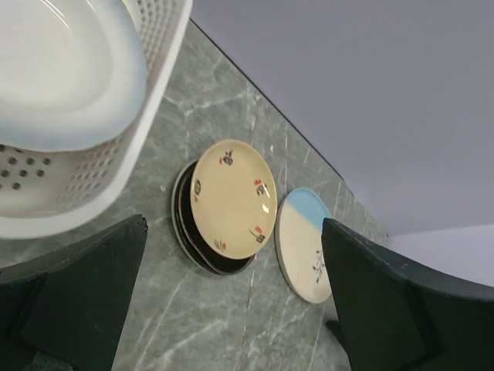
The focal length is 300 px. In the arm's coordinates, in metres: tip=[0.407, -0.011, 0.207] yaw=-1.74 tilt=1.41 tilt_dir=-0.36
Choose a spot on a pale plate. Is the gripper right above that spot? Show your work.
Pale plate: pixel (234, 201)
Spot straight below the gripper: (75, 266)
Error right in the picture ~ 0.167 m
Error up in the picture ~ 0.109 m
Picture right, in the arm's axes = (cos(yaw), sin(yaw)) = (cos(-1.74), sin(-1.74)) = (-0.168, -0.986)
Picture up, in the arm's axes = (-sin(yaw), cos(yaw)) = (0.986, -0.168)
Move = error right * picture right + error up * picture up = 0.167 * (-0.168, -0.986) + 0.109 * (0.986, -0.168) = (0.079, -0.183) m
Goal = tip + move = (0.407, -0.011) + (0.079, -0.183) = (0.486, -0.194) m
Length of the move = sqrt(0.079**2 + (-0.183)**2) = 0.199 m
Lined up (within 0.02 m)? 0.199 >= 0.02, so no
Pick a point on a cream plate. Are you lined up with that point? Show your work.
Cream plate: pixel (302, 212)
Spot straight below the gripper: (75, 266)
Error right in the picture ~ 0.368 m
Error up in the picture ~ 0.154 m
Picture right, in the arm's axes = (cos(yaw), sin(yaw)) = (cos(-1.74), sin(-1.74)) = (-0.168, -0.986)
Picture up, in the arm's axes = (-sin(yaw), cos(yaw)) = (0.986, -0.168)
Move = error right * picture right + error up * picture up = 0.368 * (-0.168, -0.986) + 0.154 * (0.986, -0.168) = (0.090, -0.389) m
Goal = tip + move = (0.407, -0.011) + (0.090, -0.389) = (0.497, -0.400) m
Length of the move = sqrt(0.090**2 + (-0.389)**2) = 0.399 m
Lined up (within 0.02 m)? 0.399 >= 0.02, so no
